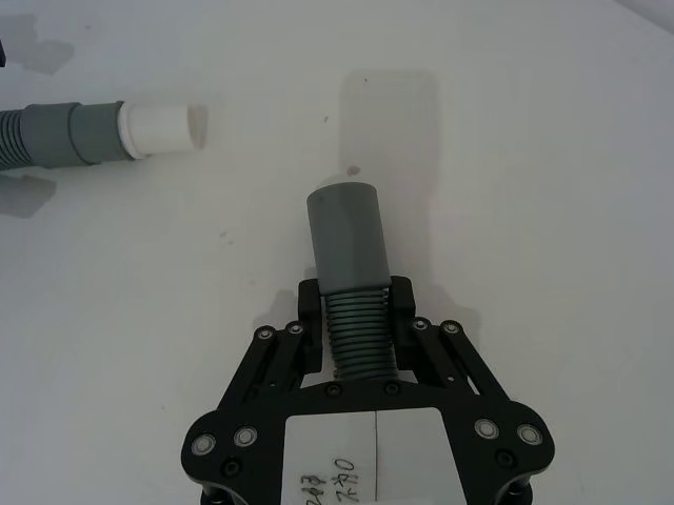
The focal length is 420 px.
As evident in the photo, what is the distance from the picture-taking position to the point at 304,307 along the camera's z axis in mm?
164

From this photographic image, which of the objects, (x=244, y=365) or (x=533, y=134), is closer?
(x=244, y=365)

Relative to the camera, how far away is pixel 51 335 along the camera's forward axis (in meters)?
0.185

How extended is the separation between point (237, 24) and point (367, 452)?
23.5 centimetres

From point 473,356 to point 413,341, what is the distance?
0.072 ft

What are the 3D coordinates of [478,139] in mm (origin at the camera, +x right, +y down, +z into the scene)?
(70, -56, 206)

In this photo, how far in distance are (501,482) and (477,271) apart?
0.332ft

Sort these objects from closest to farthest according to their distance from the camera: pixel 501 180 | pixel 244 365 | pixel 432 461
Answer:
pixel 432 461 → pixel 244 365 → pixel 501 180

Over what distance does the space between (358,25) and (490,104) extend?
86 millimetres

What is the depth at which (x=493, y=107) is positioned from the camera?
0.695ft

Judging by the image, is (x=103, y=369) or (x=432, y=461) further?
(x=103, y=369)

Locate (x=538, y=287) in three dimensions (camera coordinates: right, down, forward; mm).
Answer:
(86, 15, 177)

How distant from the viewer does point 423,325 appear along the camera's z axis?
156 mm

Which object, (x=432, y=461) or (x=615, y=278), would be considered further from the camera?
(x=615, y=278)

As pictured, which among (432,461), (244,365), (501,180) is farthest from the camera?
(501,180)

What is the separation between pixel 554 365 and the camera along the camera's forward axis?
0.555ft

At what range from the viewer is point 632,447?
0.522 ft

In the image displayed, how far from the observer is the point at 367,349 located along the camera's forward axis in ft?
0.530

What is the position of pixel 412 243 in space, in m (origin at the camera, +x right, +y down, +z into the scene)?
(0.033, -0.004, 0.189)

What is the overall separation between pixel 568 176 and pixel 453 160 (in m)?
0.054

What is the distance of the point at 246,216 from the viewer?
20.0 cm

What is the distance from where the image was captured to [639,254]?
178 millimetres

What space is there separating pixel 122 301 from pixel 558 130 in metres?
0.224
